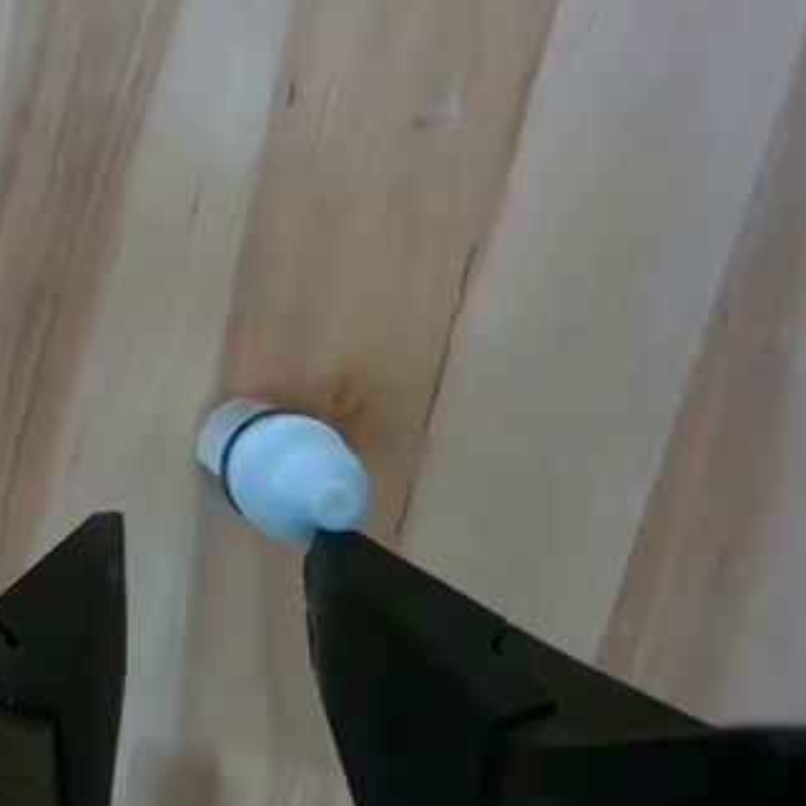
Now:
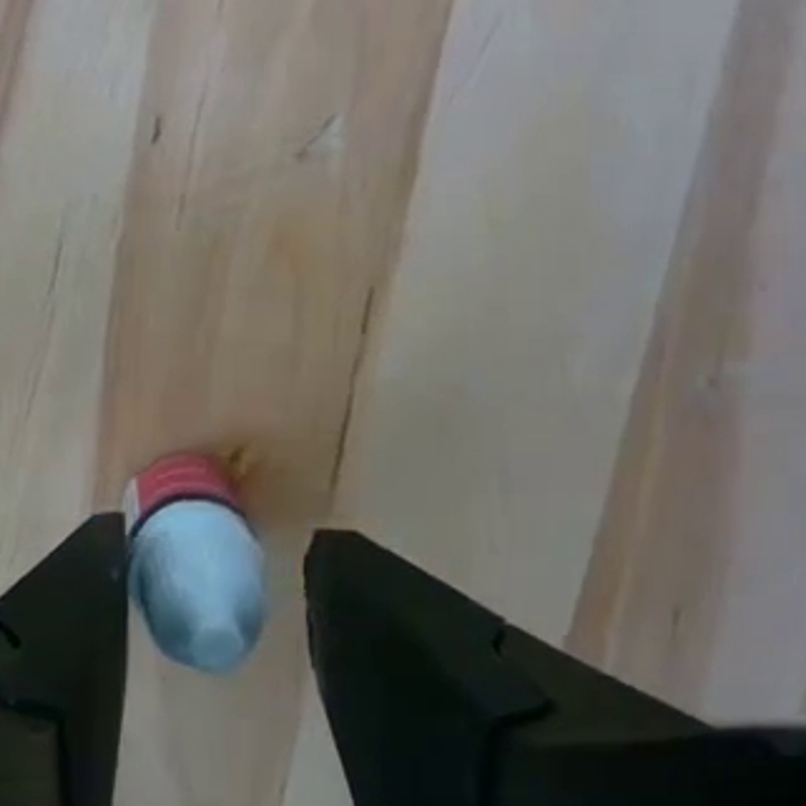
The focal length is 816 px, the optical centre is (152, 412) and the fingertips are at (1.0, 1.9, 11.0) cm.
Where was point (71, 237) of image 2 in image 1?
[209, 185]
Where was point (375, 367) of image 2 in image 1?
[471, 320]
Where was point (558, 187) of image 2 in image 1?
[643, 166]
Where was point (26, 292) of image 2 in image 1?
[165, 233]
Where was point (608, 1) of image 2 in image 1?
[697, 0]
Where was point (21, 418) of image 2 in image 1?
[153, 351]
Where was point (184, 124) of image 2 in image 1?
[316, 91]
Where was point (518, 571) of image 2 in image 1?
[584, 510]
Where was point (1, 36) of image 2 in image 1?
[157, 2]
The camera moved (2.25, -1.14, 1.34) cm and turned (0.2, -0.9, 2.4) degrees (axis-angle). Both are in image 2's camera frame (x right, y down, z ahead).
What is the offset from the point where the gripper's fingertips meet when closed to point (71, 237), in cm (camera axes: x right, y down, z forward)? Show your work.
In image 1: (209, 185)
Lens distortion: small
With the camera's turn undone = (209, 185) rotated by (-0.2, 0.9, -2.4) degrees = (212, 185)
Parallax in x = 212 - 71 = 141 px
Pixels from centre = 212 - 152 = 60 px
Depth = (focal length × move right - pixels from centre × move ahead) / parallax = (816 × 2.25 - 60 × 1.34) / 141 = (1836 - 80.4) / 141 = 1755.6 / 141 = 12.5 cm
Right of the camera = (x - centre x) × depth / focal length = (71 - 152) × 12.5 / 816 = -1.2 cm
Down from the camera = (y - centre y) × depth / focal length = (237 - 412) × 12.5 / 816 = -2.7 cm
Offset = (right, down, depth) - fingertips = (-1.2, -2.7, 12.5) - (1.0, 1.9, 11.0) = (-2.2, -4.6, 1.5) cm
Would the fingertips close on that exact spot? no
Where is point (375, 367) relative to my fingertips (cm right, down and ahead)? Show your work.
In image 1: (471, 320)
Lens distortion: small
With the camera's turn undone = (471, 320) rotated by (-0.2, 0.9, -2.4) degrees = (482, 309)
Parallax in x = 482 - 375 = 107 px
Pixels from centre = 482 - 152 = 330 px
Depth = (focal length × move right - pixels from centre × move ahead) / parallax = (816 × 2.25 - 330 × 1.34) / 107 = (1836 - 442.2) / 107 = 1393.8 / 107 = 13.0 cm
Right of the camera = (x - centre x) × depth / focal length = (375 - 152) × 13.0 / 816 = 3.6 cm
Down from the camera = (y - centre y) × depth / focal length = (367 - 412) × 13.0 / 816 = -0.7 cm
Offset = (right, down, depth) - fingertips = (3.6, -0.7, 13.0) - (1.0, 1.9, 11.0) = (2.6, -2.6, 2.0) cm
Would the fingertips close on that exact spot? no
